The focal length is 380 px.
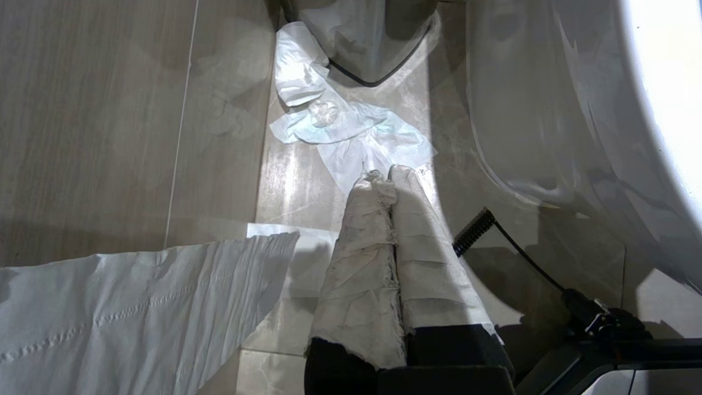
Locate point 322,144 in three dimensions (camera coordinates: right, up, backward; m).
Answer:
(-0.049, 0.091, -0.652)

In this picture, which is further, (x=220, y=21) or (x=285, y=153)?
(x=285, y=153)

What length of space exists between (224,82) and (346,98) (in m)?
0.241

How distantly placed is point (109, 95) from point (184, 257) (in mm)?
157

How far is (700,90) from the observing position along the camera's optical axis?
212mm

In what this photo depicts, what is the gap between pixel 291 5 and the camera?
0.576 metres

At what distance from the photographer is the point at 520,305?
64.6 centimetres

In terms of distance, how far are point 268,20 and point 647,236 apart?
57.3 centimetres

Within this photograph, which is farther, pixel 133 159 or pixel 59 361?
pixel 133 159

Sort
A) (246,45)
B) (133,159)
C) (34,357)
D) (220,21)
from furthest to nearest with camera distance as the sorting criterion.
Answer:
(246,45) > (220,21) > (133,159) > (34,357)

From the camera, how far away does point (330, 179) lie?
65.0 centimetres

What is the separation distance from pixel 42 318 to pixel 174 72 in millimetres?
295

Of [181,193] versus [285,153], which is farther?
[285,153]

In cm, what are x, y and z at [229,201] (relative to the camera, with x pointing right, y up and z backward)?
(-16.7, -0.5, -52.4)

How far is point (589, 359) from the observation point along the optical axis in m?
0.402

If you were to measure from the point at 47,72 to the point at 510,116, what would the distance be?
0.547m

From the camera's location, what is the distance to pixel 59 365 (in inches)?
4.63

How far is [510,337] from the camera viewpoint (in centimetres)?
64.0

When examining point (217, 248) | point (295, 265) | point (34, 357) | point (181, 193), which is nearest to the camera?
point (34, 357)

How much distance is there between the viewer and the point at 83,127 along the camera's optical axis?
249 mm

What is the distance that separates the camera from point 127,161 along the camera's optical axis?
299 mm

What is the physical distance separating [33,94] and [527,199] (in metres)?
0.662

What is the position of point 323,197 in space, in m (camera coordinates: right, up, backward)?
(-0.046, 0.000, -0.647)
